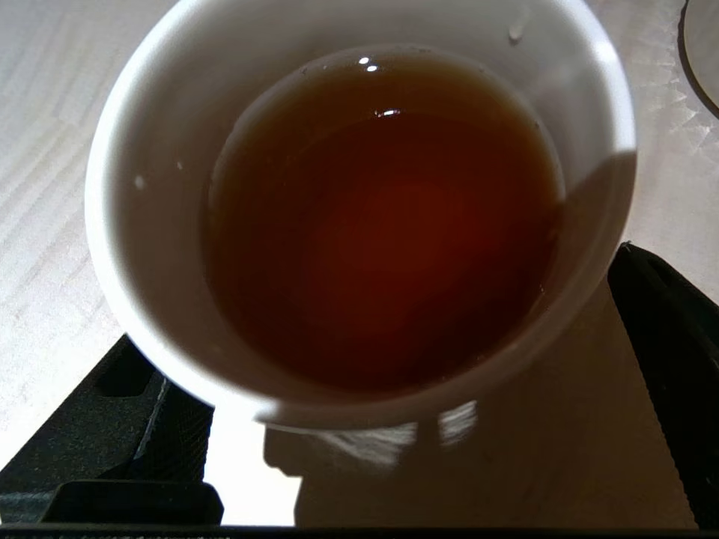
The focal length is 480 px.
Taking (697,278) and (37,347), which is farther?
(37,347)

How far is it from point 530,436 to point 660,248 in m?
0.07

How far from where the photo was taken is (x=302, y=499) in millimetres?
156

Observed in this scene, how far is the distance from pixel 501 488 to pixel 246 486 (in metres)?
0.08

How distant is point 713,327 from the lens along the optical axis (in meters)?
0.08

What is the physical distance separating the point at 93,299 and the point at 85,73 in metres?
0.10

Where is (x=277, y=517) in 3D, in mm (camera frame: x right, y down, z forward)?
(-26, 79, 154)

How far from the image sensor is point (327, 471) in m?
0.16

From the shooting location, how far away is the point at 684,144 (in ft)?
0.51

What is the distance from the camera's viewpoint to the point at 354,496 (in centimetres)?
15.3

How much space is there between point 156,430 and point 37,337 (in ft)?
0.48

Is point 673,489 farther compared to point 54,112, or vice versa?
point 54,112

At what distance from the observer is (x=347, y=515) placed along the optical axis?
0.15 m

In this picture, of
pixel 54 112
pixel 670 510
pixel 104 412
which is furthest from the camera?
pixel 54 112

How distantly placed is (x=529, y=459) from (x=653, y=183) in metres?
0.10

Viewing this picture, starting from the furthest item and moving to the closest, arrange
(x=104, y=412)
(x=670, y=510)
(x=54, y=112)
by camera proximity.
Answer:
(x=54, y=112)
(x=670, y=510)
(x=104, y=412)

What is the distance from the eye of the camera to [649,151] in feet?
0.52

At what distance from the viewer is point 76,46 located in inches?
8.77

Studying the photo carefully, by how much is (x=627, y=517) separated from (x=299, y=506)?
0.328 ft

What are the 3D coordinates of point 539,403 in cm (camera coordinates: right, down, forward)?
(5.7, 4.3, 14.8)

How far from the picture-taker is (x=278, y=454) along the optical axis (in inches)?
6.34

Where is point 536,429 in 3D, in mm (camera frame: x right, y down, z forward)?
(55, 50, 146)

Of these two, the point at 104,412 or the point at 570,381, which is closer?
the point at 104,412
